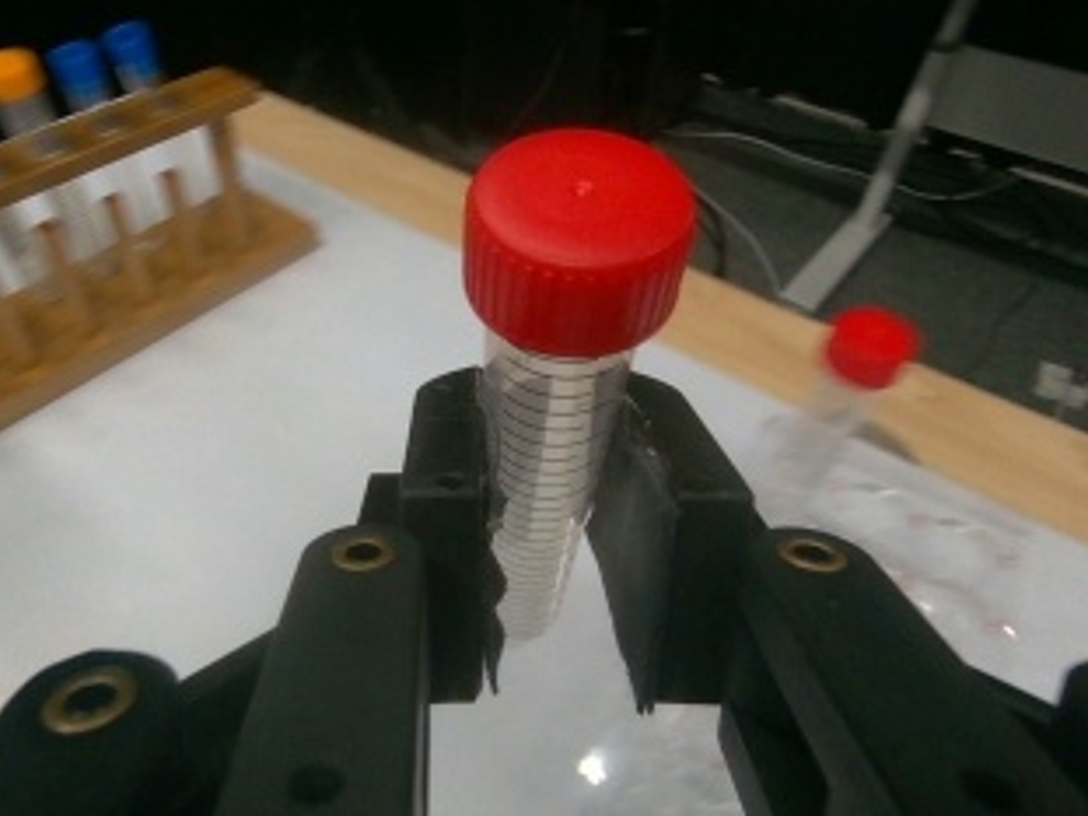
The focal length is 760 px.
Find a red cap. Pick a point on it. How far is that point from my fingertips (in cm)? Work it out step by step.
Where the fingertips would meet: pixel (527, 439), depth ≈ 11.2 cm
Red cap: pixel (578, 211), depth ≈ 5.7 cm
Ahead = object depth - fingertip depth = 5.7 - 11.2 = -5.5 cm
Right of the fingertips ≈ 0.0 cm
Down from the fingertips ≈ -2.0 cm
Straight-line distance = √(ahead² + right² + down²) = √((-5.5)² + 0.0² + (-2.0)²) = 5.9 cm
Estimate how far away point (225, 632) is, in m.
0.268
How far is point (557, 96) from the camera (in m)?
1.520
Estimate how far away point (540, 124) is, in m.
1.562
